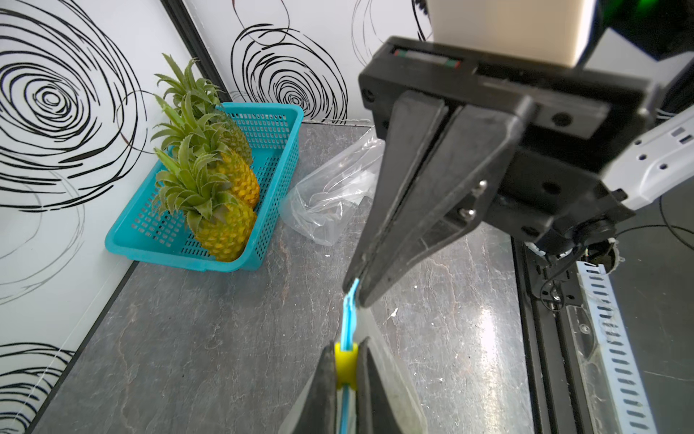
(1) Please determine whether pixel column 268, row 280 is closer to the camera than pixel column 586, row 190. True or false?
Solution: false
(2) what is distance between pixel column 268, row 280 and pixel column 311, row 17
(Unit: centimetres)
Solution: roughly 50.7cm
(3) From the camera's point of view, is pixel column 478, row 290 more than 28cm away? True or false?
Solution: true
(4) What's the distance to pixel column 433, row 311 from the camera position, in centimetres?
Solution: roughly 38.8cm
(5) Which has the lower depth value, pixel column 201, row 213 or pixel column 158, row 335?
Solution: pixel column 201, row 213
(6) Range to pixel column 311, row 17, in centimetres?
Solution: roughly 50.5cm
